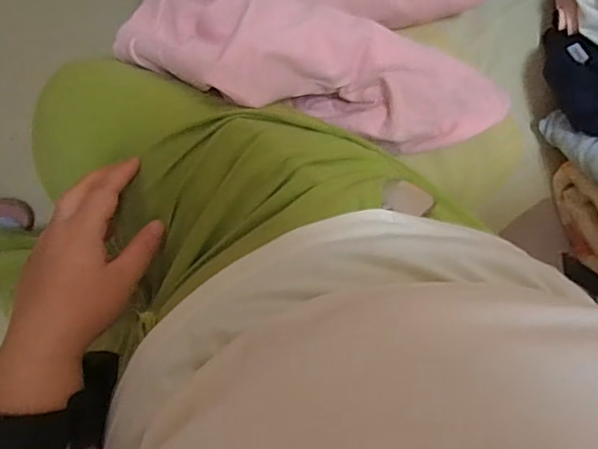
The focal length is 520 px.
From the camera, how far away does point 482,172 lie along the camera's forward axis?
0.561 meters

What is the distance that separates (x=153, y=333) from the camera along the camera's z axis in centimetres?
32.0

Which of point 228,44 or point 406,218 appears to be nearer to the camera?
point 406,218

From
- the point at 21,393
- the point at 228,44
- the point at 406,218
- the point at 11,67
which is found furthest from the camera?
the point at 11,67

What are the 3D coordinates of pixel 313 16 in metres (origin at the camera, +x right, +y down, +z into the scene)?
(0.011, -0.174, 0.426)

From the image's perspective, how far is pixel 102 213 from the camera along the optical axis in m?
0.347

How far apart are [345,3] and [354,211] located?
0.244 metres

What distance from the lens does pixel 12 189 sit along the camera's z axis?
989 millimetres

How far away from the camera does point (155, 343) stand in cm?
31.4

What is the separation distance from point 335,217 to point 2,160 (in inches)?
35.26

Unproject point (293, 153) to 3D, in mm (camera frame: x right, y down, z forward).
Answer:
(-5, -52, 374)

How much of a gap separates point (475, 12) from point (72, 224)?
0.452 metres

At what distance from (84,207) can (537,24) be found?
489 mm

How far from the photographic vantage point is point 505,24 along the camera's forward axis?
55.3 centimetres

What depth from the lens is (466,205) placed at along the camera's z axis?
559 mm

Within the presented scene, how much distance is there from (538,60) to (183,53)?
1.237ft

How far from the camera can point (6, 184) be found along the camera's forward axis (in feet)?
3.225

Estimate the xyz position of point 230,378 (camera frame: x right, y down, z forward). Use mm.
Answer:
(-33, 71, 243)

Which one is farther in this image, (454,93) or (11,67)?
(11,67)

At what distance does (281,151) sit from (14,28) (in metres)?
0.836

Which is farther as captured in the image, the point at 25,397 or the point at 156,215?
the point at 156,215

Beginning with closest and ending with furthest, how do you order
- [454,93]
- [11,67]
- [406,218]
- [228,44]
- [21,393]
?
1. [21,393]
2. [406,218]
3. [228,44]
4. [454,93]
5. [11,67]

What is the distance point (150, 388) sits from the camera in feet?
0.990
